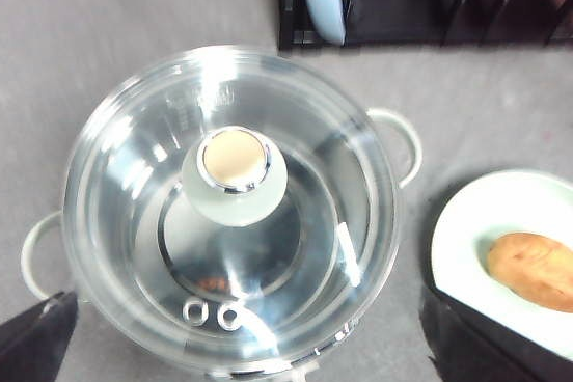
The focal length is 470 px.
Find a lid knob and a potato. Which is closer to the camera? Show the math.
Lid knob: at (233, 173), depth ≈ 28.9 cm
Potato: at (534, 270), depth ≈ 42.1 cm
Comparison: 28.9 < 42.1
Closer to the camera: lid knob
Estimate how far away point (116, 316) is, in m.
0.31
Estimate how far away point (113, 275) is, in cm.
33.5
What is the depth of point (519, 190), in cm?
49.8
